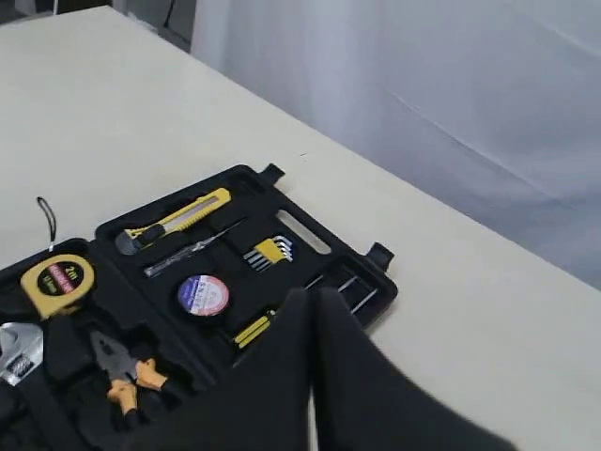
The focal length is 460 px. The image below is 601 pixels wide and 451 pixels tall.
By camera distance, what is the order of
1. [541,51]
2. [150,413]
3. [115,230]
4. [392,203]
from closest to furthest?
[150,413]
[115,230]
[392,203]
[541,51]

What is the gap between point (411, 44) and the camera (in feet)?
3.421

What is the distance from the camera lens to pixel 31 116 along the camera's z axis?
2.251ft

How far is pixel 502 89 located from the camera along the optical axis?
0.987 meters

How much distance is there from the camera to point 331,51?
1.107 metres

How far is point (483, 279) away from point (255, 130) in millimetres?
418

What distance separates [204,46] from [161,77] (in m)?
0.519

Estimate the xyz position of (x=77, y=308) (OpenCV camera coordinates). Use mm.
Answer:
(-211, 97, 443)

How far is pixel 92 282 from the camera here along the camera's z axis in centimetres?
45.5

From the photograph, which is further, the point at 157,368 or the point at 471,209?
the point at 471,209

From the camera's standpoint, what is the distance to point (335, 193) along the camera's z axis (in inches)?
27.17

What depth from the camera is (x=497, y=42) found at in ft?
3.112

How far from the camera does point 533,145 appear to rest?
1.004 metres

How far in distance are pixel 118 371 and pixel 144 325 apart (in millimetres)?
46

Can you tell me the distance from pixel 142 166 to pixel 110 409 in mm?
354

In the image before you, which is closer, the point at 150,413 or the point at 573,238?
the point at 150,413

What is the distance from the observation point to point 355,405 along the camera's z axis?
0.213ft

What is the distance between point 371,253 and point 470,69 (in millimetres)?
634

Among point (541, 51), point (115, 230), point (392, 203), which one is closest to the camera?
point (115, 230)

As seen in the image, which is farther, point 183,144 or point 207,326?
point 183,144

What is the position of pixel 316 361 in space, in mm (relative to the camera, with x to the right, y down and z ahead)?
(4, 33, 99)

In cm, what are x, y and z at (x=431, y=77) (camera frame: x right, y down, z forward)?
(29.9, -29.4, 105.8)

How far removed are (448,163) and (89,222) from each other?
33.95 inches
